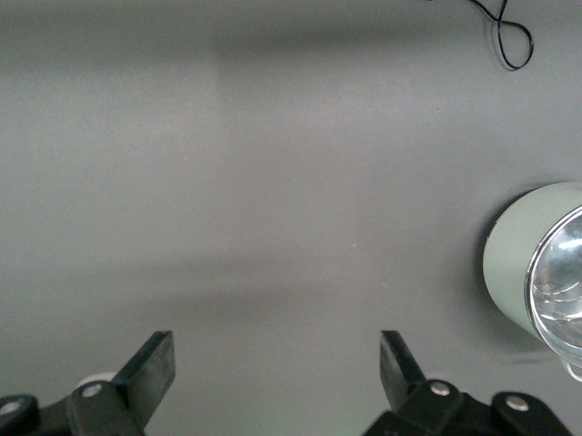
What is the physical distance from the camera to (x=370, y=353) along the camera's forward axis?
2.036 feet

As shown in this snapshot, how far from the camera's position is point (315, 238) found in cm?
58.4

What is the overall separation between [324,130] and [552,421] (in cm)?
50.0

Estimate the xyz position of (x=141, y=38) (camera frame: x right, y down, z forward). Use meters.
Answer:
(-0.232, -0.276, 0.532)

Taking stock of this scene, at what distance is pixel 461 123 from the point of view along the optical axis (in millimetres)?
545

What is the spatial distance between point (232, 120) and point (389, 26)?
0.903 ft

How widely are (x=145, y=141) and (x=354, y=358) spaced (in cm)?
51.1

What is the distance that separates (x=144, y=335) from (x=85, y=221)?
0.223 m

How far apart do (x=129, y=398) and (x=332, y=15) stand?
1.821ft

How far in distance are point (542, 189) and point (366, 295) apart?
1.051ft

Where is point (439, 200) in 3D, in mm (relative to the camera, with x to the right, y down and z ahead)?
(236, -31, 567)

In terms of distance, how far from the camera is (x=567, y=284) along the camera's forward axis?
0.559m

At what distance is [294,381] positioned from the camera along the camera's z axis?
2.082 ft

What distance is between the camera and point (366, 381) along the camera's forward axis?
0.631 m

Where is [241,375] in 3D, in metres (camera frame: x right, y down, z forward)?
(-0.094, 0.283, 0.634)

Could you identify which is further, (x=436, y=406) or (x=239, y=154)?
(x=239, y=154)

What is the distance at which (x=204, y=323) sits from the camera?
61.6cm

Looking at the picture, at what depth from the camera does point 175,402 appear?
649mm

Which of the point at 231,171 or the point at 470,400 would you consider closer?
the point at 470,400

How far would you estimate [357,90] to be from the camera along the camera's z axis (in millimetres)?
539
